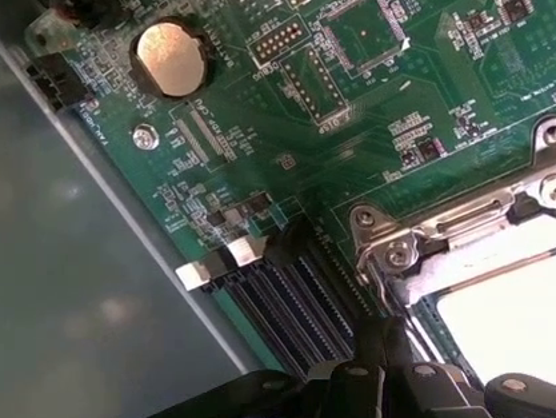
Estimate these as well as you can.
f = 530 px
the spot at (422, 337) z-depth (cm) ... 15.7
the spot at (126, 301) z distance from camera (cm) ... 15.7
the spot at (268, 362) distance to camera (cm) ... 18.8
